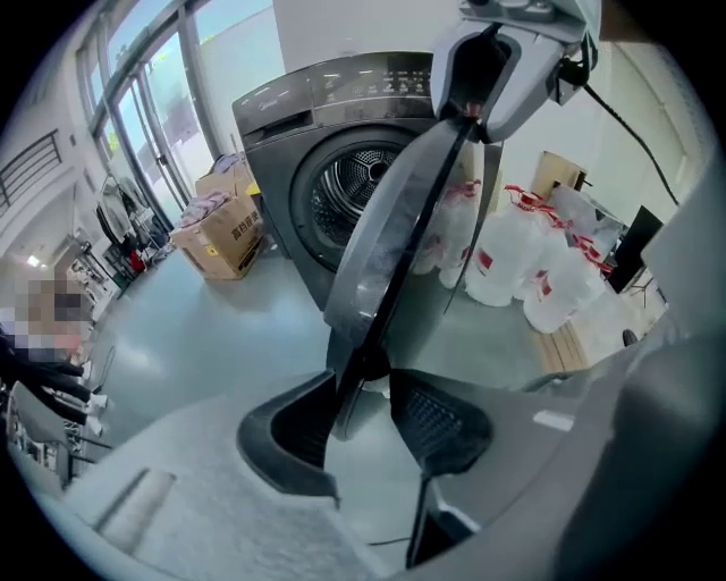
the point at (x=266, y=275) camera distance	106.5 cm
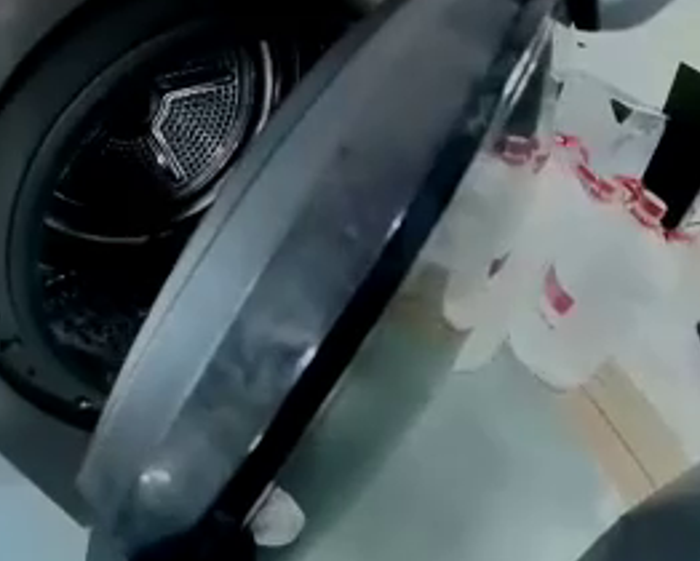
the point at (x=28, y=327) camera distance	23.5 cm
